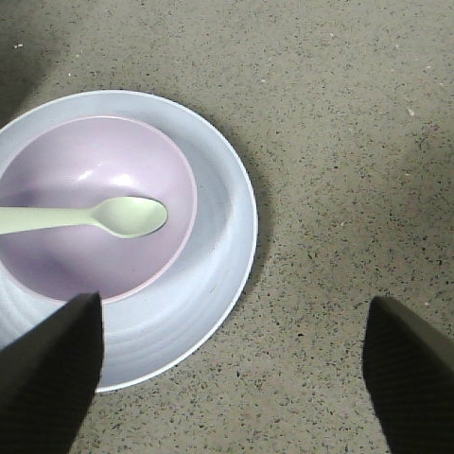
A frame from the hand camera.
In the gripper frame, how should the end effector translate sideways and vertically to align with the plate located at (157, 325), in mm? left: 54, then down: 117
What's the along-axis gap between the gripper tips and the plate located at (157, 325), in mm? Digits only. 170
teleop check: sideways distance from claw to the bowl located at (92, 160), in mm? left: 106
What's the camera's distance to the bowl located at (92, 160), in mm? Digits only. 348
